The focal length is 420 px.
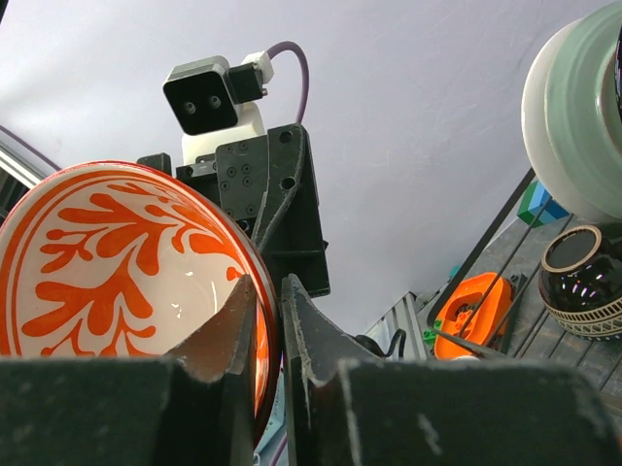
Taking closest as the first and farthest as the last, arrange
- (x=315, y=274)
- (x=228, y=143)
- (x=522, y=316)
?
(x=315, y=274)
(x=228, y=143)
(x=522, y=316)

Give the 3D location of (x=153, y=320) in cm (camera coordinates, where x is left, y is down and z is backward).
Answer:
(6.9, 3.8, -17.7)

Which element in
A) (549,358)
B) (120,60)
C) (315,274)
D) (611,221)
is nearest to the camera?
(315,274)

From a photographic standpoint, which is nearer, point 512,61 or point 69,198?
point 69,198

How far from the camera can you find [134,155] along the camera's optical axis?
776mm

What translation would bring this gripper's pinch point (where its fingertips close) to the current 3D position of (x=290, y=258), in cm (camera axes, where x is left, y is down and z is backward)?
(-0.3, -0.3, -7.8)

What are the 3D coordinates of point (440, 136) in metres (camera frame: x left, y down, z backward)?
(-0.214, -0.161, -0.720)

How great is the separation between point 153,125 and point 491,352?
652mm

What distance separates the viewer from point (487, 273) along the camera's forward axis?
0.584m

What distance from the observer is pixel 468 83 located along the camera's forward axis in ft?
2.263

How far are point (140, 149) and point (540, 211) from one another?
66.7 centimetres

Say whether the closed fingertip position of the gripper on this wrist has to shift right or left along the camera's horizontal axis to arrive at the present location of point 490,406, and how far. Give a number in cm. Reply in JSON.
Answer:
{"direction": "right", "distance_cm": 2.8}

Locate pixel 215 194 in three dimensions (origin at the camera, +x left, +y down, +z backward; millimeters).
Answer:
(63, -25, -273)

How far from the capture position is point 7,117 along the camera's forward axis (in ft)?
2.530

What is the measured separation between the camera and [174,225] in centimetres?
16.2

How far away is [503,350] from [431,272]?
315 millimetres

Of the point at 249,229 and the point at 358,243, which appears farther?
the point at 358,243

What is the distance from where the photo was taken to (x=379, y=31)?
67.5 centimetres

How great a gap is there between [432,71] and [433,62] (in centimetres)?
1.3

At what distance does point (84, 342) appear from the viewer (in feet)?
0.550

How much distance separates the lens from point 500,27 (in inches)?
25.96

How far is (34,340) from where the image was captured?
155mm

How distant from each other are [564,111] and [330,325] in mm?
369

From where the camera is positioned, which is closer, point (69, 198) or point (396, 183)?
point (69, 198)

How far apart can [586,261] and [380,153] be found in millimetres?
421

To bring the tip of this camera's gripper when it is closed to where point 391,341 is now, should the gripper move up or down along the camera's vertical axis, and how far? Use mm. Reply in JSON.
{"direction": "down", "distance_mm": 164}

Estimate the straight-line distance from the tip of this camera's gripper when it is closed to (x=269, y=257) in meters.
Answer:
0.058
